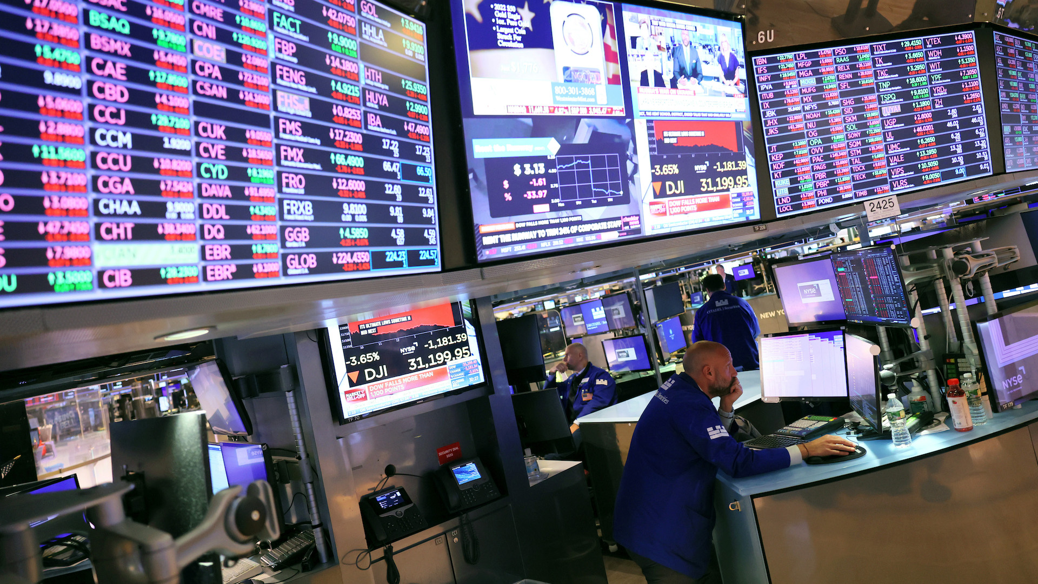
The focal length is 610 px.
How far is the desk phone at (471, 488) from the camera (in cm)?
334.2
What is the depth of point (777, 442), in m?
2.83
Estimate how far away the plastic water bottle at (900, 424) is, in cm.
253.9
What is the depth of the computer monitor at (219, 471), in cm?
304.5
